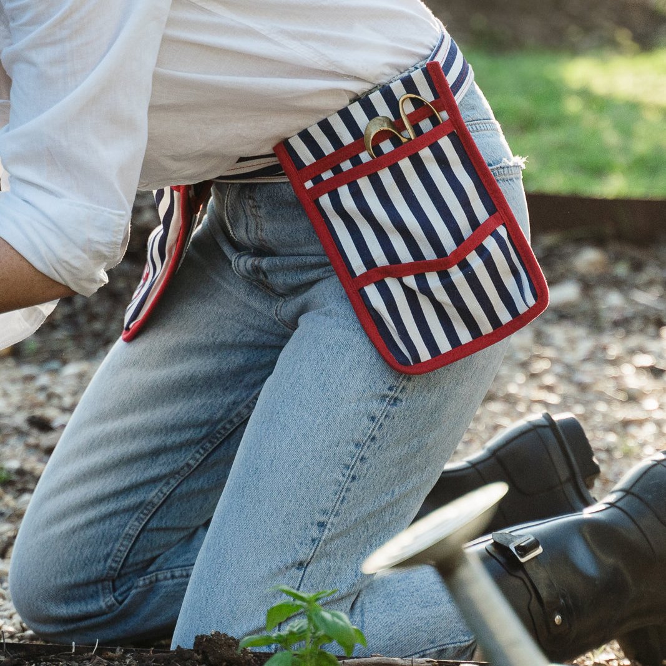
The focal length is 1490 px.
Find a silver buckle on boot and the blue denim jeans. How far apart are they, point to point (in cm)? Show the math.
Silver buckle on boot: at (519, 545), depth: about 156.7 cm
Blue denim jeans: at (249, 450), depth: about 153.2 cm
Difference in the image plane: about 29.9 cm
Depth difference = 156.7 - 153.2 = 3.5 cm
Straight-line distance = sqrt(difference in the image plane^2 + depth difference^2) = sqrt(29.9^2 + 3.5^2) = 30.1 cm
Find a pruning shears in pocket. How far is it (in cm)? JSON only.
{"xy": [391, 125], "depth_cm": 147.5}
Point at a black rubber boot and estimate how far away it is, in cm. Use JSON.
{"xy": [527, 470], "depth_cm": 181.4}
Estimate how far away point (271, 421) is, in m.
1.527
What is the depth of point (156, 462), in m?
1.749
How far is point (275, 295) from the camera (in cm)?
164.1
